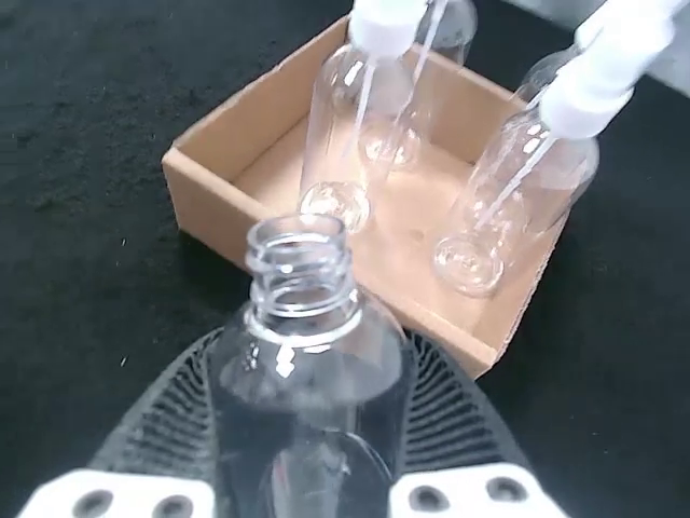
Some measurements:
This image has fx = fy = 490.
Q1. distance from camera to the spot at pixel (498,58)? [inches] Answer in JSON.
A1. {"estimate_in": 13.6}

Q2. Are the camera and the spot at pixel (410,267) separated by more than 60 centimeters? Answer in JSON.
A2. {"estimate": false}

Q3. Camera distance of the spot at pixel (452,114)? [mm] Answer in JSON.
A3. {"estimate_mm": 277}

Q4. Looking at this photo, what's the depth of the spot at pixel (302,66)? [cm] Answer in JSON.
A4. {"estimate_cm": 26.2}

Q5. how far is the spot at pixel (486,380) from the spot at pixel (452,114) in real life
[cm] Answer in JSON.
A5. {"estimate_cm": 14.6}

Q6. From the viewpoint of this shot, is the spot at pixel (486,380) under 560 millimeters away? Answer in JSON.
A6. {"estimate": true}

